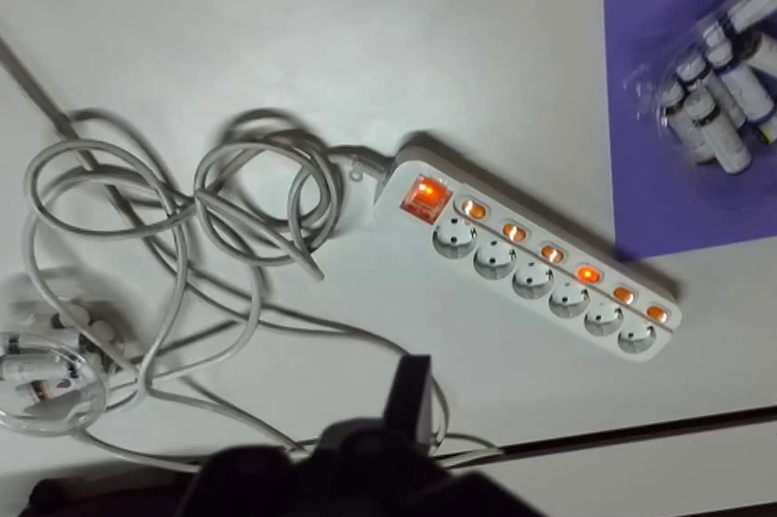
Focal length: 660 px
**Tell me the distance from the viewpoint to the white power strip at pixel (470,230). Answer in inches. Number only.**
23.0

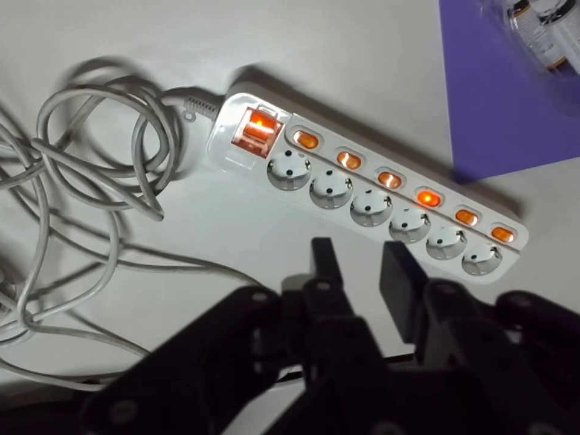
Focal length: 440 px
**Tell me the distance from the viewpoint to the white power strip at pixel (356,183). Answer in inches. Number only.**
15.5

